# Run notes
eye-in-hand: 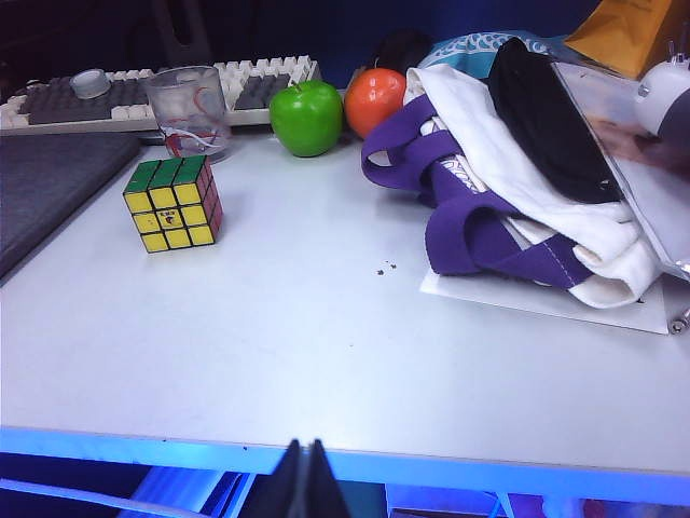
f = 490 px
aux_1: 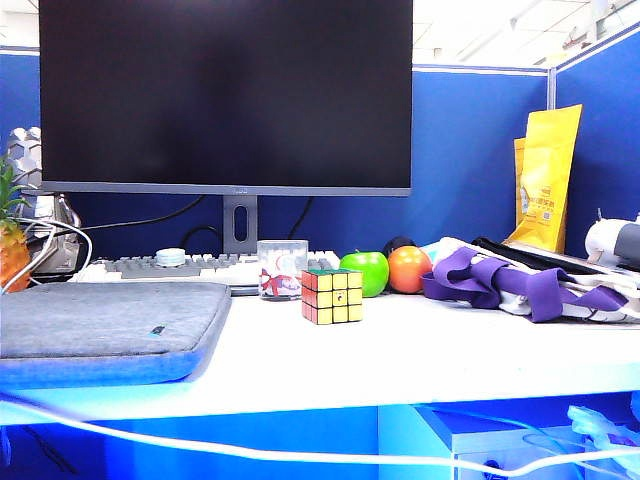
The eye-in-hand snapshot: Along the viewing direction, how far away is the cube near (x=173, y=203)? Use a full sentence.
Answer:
In camera coordinates, the cube near (x=173, y=203) has a depth of 38.5 centimeters.
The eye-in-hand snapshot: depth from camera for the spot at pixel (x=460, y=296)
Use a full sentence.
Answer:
Measured from the camera, the spot at pixel (x=460, y=296) is 32.9 centimeters away.
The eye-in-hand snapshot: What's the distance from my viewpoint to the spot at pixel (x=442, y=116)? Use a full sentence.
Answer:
The picture puts the spot at pixel (x=442, y=116) at a depth of 40.3 centimeters.
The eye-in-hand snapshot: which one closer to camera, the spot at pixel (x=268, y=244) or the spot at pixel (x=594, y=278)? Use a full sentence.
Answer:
When the spot at pixel (x=268, y=244) and the spot at pixel (x=594, y=278) are compared by distance to the camera, the closer is the spot at pixel (x=594, y=278).
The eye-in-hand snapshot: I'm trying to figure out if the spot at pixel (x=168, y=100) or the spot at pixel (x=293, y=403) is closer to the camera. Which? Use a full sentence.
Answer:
For the spot at pixel (x=168, y=100) versus the spot at pixel (x=293, y=403), closer to the camera is the spot at pixel (x=293, y=403).
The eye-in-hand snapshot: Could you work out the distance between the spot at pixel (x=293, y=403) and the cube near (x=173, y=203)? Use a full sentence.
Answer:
Measured point to point, the spot at pixel (x=293, y=403) and the cube near (x=173, y=203) are 19.9 centimeters apart.
